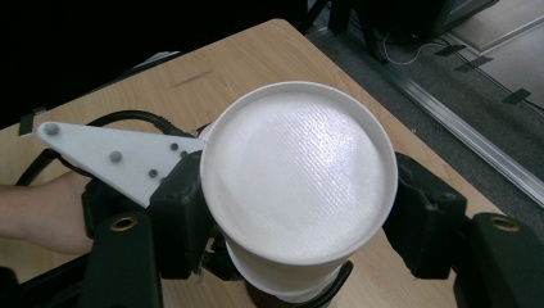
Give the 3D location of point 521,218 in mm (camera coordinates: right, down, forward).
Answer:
(884, 230, 979)

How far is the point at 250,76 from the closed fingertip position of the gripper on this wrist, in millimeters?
426

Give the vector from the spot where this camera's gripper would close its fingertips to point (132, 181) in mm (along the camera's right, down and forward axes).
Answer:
(-80, 8, 31)

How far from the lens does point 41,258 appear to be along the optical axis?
0.351 meters

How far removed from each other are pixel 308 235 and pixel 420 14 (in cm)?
167.7

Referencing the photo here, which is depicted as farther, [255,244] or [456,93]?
[456,93]

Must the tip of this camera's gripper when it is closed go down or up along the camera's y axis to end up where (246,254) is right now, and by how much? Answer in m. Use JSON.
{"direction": "down", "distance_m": 0.020}

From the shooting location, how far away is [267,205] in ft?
0.245

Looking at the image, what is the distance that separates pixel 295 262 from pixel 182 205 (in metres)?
0.030

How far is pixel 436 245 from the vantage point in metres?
0.070

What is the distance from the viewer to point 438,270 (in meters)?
0.073

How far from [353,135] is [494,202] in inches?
48.84

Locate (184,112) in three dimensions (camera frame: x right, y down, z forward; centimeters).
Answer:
(-14.8, -7.0, 47.2)

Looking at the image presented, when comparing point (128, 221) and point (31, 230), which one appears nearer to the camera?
point (128, 221)

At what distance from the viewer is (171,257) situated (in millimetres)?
71

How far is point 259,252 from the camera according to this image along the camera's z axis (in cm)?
6.8

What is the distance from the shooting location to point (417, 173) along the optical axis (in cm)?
8.1

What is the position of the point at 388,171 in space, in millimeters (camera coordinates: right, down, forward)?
(33, 5, 78)

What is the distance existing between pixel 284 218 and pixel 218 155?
2.6 centimetres

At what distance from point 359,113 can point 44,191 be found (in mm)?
248

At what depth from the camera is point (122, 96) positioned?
1.630 feet

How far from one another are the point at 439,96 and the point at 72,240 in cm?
145.9

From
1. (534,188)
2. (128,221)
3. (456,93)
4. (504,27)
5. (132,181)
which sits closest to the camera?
(128,221)

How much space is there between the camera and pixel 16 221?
0.707ft

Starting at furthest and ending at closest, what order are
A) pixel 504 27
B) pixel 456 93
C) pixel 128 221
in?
pixel 504 27, pixel 456 93, pixel 128 221

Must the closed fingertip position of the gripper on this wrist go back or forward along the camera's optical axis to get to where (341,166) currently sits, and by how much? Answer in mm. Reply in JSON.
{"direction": "back", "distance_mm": 33}

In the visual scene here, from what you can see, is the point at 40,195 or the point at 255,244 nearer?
the point at 255,244
